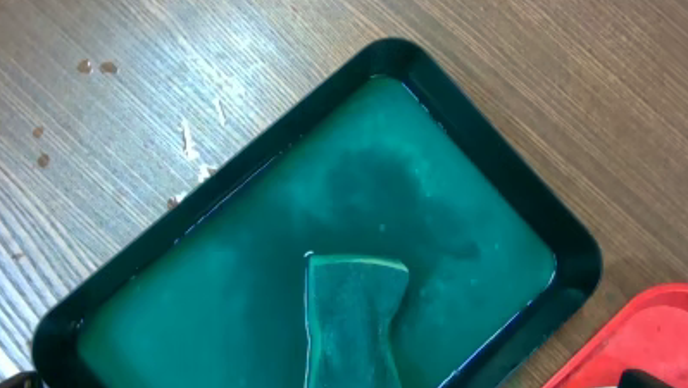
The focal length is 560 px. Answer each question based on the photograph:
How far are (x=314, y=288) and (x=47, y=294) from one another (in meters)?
0.159

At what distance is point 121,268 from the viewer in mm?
317

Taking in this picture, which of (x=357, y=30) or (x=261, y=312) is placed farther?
(x=357, y=30)

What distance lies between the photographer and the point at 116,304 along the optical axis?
323 mm

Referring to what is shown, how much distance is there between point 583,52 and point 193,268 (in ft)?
0.952

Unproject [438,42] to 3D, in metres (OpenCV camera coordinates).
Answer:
(0.062, -0.100, 0.372)

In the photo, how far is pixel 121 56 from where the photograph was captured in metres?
0.352

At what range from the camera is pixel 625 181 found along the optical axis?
0.367m

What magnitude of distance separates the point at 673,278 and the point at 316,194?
0.235m

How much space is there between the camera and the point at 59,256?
0.328 m

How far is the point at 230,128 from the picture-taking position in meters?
0.351

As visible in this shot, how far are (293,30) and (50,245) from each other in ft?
0.660

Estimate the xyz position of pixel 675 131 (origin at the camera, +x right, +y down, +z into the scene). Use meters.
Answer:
(0.221, -0.041, 0.376)

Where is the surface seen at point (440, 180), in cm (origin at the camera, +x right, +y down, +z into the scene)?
(6.0, -0.8, 35.3)

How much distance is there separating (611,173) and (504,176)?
3.23 inches

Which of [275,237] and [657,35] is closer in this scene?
[275,237]

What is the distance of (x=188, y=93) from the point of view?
0.352 metres

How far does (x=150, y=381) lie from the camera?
0.318 m

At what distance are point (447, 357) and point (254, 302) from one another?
12.0 cm

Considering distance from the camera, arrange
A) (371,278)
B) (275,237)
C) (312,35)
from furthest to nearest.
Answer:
(312,35) > (275,237) > (371,278)

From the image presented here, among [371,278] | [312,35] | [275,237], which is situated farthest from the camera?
[312,35]

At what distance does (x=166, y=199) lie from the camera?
1.114 feet

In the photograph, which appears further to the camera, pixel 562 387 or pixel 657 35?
pixel 657 35
